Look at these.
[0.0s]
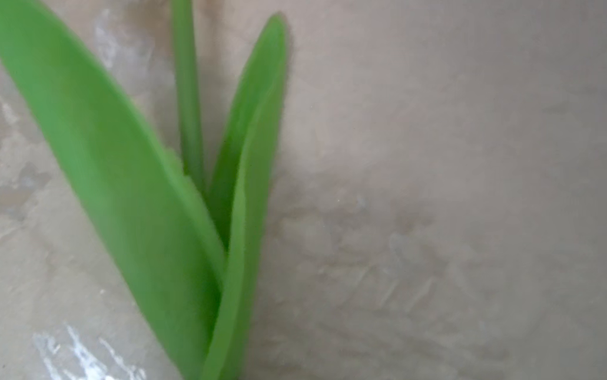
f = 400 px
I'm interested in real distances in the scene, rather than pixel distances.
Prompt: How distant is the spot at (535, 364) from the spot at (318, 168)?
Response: 6.5 cm

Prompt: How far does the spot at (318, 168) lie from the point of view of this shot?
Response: 10.2 cm

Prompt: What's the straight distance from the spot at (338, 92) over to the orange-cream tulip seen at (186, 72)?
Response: 3.8 cm

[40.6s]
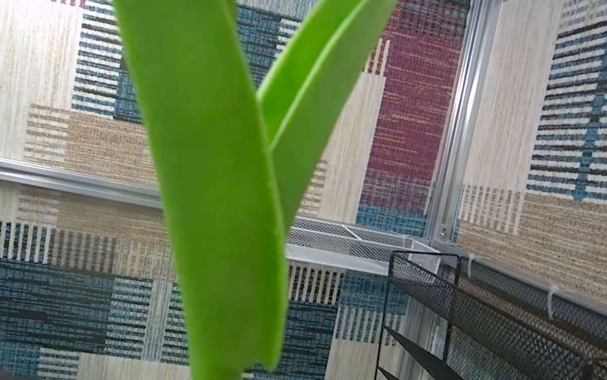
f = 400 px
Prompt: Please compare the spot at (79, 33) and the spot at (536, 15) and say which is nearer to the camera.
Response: The spot at (79, 33)

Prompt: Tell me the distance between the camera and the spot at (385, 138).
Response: 78.8 cm

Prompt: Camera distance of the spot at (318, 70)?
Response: 8.6 cm

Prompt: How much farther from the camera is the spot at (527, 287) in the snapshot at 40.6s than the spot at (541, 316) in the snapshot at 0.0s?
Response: 50.9 cm

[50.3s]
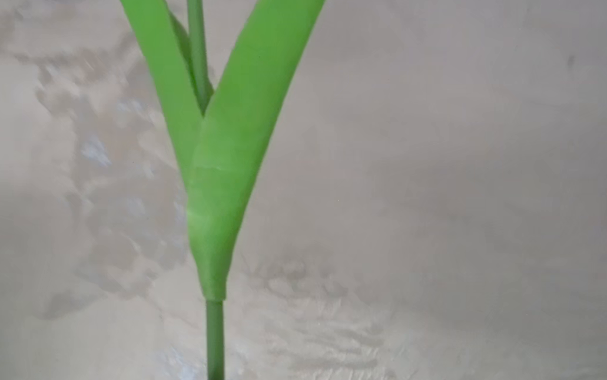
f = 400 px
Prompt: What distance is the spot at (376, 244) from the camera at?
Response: 21.9 cm

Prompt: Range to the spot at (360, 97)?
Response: 24.2 cm

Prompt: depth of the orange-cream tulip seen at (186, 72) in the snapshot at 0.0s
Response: 9.2 cm

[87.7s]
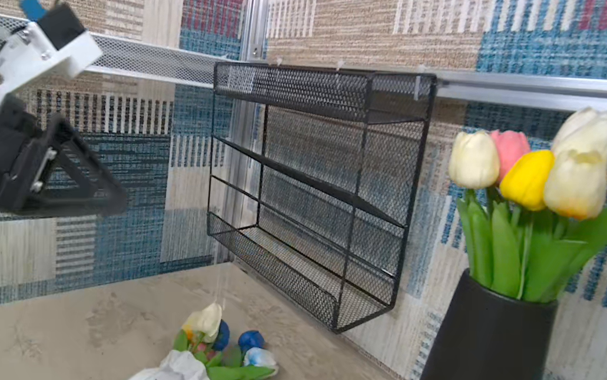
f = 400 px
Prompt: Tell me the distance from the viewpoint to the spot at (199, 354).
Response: 45.1 cm

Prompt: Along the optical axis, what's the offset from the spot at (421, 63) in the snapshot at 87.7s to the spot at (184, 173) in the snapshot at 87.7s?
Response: 19.8 cm

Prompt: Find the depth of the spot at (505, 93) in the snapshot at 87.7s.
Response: 48.6 cm

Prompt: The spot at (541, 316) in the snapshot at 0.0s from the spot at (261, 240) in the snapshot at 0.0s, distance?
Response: 6.7 cm

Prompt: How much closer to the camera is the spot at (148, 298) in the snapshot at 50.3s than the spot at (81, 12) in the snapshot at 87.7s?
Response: 36.7 cm

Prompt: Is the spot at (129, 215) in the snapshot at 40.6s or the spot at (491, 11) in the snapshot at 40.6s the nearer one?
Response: The spot at (129, 215) in the snapshot at 40.6s

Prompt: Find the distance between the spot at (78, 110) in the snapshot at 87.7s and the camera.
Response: 60.5 cm

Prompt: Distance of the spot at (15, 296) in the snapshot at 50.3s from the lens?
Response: 20.6 cm

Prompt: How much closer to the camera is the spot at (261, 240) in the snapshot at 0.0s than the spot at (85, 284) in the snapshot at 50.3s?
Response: 11.3 cm

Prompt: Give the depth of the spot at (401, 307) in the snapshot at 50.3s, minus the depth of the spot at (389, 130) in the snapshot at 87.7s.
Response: -40.3 cm

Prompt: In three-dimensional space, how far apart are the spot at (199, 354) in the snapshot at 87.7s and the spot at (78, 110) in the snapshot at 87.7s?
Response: 42.7 cm

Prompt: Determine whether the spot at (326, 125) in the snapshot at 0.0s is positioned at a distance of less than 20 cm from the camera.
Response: Yes

